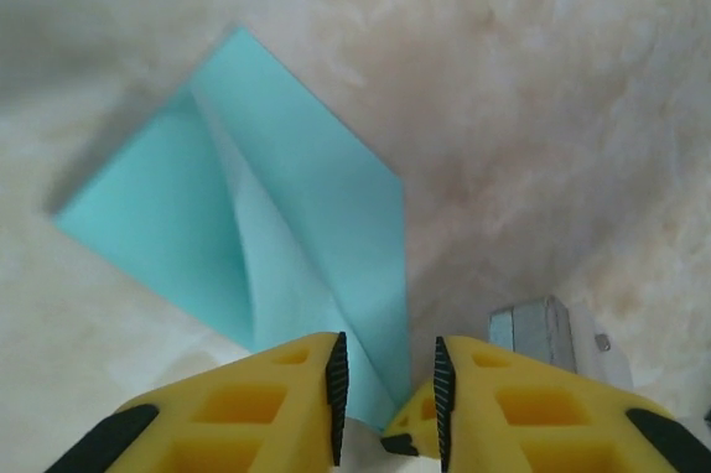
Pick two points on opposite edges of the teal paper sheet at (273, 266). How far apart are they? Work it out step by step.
Physical span ≈ 9.7 cm
Edge pixels: (214, 328), (377, 159)
Span in the image = √((377 - 214)² + (328 - 159)²) = 235 px
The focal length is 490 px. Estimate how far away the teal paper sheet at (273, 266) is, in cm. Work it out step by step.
Distance from the camera = focal length × physical span / span in the image = 490 × 9.7 / 235 = 20.2 cm
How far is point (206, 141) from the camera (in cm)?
18.1
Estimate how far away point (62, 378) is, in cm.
16.2
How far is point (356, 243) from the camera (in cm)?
21.7
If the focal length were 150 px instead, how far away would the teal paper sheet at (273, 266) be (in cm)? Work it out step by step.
Distance from the camera = focal length × physical span / span in the image = 150 × 9.7 / 235 = 6.2 cm
